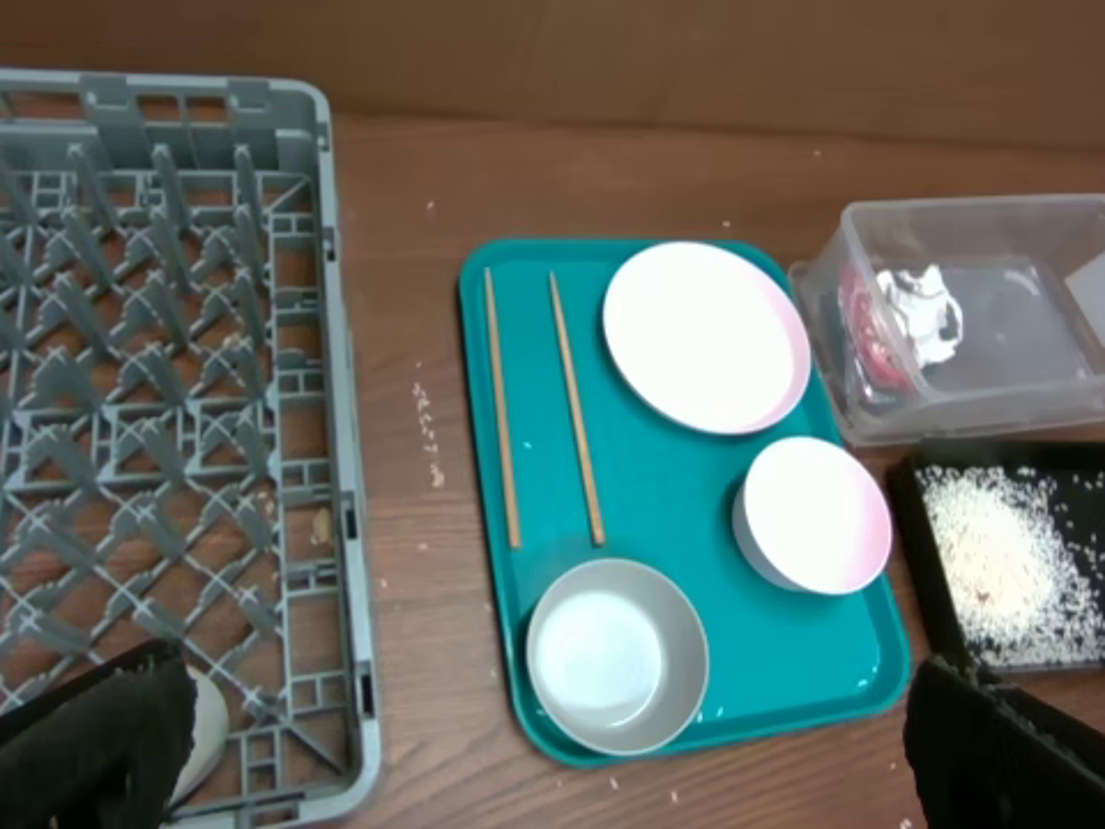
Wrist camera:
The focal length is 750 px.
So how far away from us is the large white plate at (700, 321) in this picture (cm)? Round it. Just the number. 65
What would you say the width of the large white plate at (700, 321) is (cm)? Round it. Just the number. 19
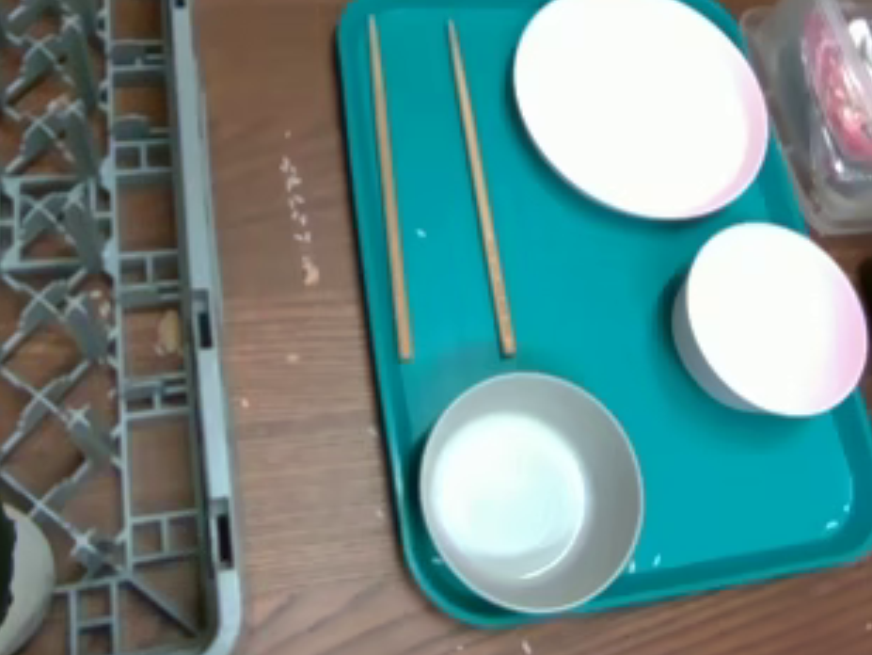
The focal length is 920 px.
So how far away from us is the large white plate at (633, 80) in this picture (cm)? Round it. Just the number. 65
